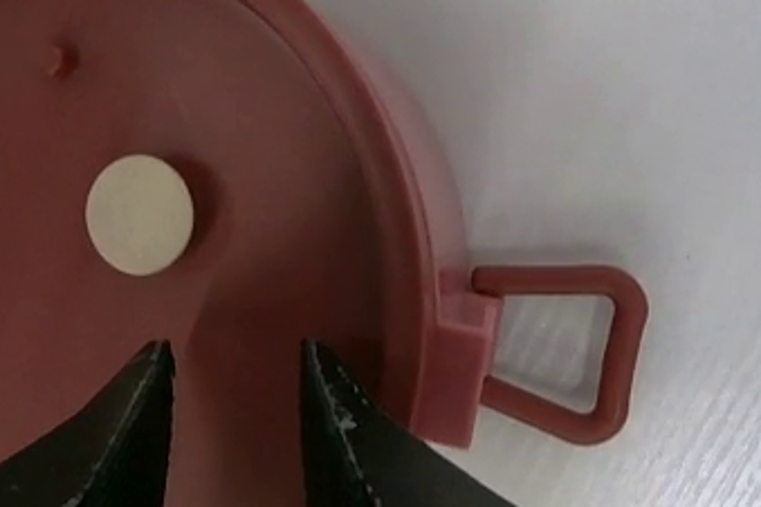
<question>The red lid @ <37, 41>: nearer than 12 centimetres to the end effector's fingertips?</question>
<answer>yes</answer>
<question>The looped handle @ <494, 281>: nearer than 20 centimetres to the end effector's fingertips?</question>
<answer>yes</answer>
